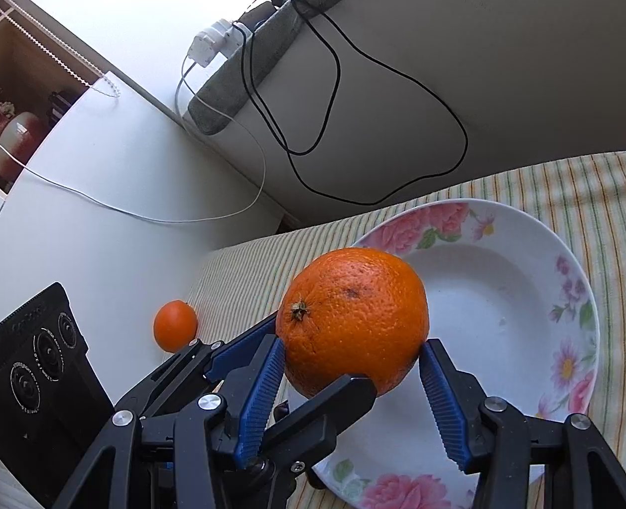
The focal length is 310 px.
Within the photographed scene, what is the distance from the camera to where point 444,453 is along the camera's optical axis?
0.12m

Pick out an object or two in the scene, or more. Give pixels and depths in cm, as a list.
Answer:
- small orange (175, 325): 38.5 cm

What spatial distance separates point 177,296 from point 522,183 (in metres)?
0.53

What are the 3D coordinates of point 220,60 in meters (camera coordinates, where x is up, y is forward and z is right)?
(0.353, 0.462, -0.178)

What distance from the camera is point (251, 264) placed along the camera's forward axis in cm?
37.8

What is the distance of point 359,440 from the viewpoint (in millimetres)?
147

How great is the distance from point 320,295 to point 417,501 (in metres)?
0.10

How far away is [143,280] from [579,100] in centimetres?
69.3

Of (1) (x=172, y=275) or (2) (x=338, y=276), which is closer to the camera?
(2) (x=338, y=276)

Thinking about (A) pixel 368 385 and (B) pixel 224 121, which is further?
(B) pixel 224 121

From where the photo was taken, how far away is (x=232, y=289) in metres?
0.39

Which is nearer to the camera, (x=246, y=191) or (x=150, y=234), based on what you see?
(x=150, y=234)

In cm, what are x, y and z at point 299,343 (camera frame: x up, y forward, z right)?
(-3.3, 11.1, -0.6)

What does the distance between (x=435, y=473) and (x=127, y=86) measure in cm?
69.3

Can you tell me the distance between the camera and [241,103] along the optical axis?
1.431ft

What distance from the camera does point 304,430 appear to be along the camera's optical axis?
8.7 centimetres

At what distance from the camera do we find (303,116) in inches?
16.84

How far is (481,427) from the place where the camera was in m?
0.06
